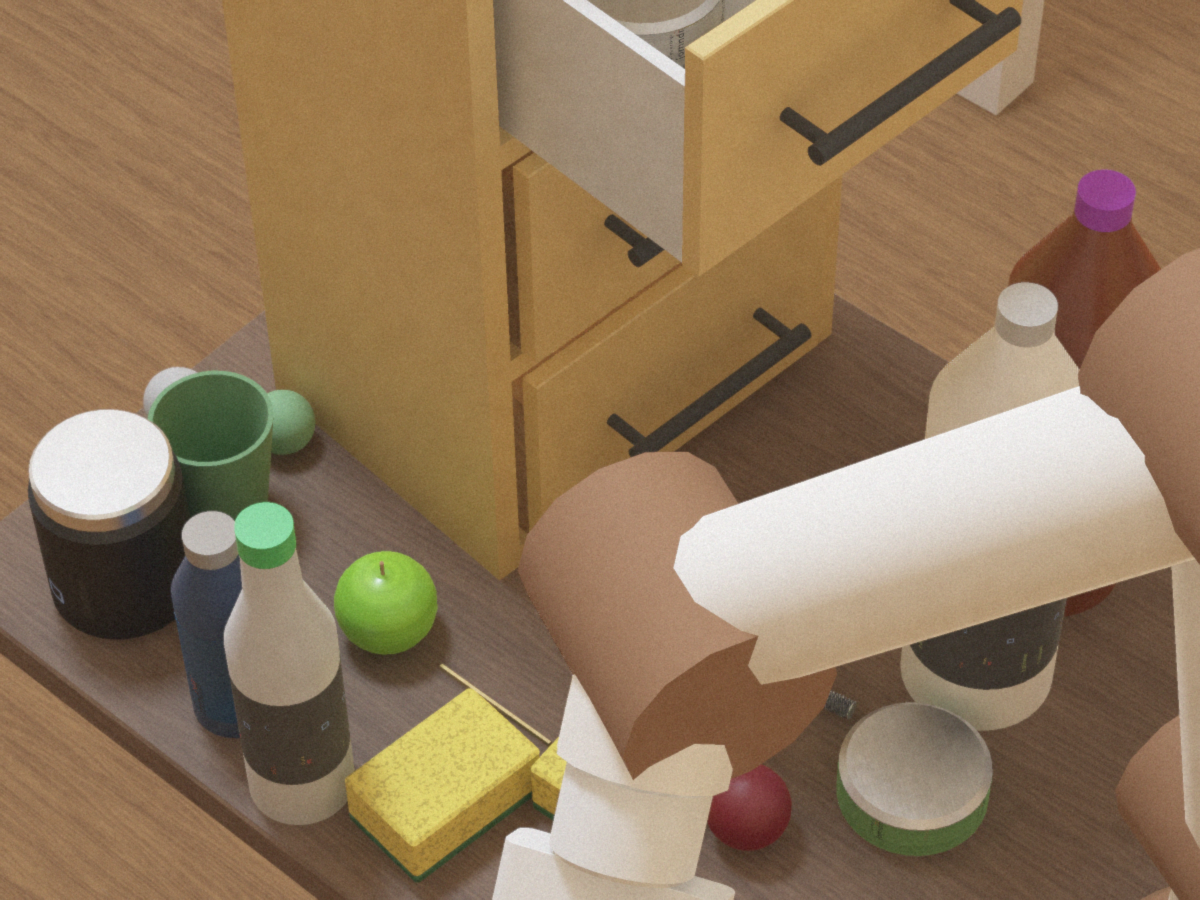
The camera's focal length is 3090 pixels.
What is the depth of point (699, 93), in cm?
142.3
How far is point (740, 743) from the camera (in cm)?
139.6
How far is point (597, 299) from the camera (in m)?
1.71
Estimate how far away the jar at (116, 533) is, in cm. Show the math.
Physical size ≈ 13.6 cm
Opposite edges: (87, 412), (141, 635)
Apparent size = √((141 − 87)² + (635 − 412)²) = 229 px
Depth = focal length × physical size / apparent size = 3090 × 13.6 / 229 = 183.5 cm
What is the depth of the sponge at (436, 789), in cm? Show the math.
Physical size ≈ 10.0 cm
Opposite edges: (371, 839), (516, 729)
Apparent size = √((516 − 371)² + (839 − 729)²) = 182 px
Depth = focal length × physical size / apparent size = 3090 × 10.0 / 182 = 169.8 cm
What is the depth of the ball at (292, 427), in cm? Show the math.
Physical size ≈ 3.6 cm
Opposite edges: (290, 391), (294, 451)
Apparent size = √((294 − 290)² + (451 − 391)²) = 60 px
Depth = focal length × physical size / apparent size = 3090 × 3.6 / 60 = 185.4 cm
